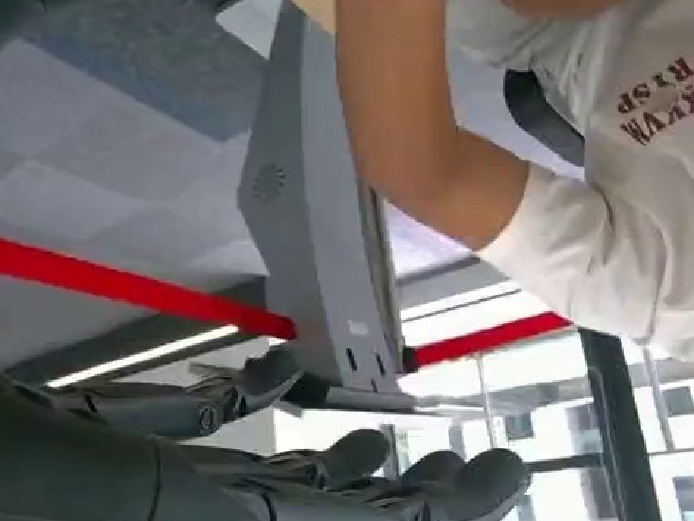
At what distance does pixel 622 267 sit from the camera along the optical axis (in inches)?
23.37

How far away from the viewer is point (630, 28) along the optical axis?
0.65 metres

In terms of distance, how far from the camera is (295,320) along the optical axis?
3.641 feet

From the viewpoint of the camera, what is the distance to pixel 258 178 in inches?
49.37

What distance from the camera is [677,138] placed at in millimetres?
600
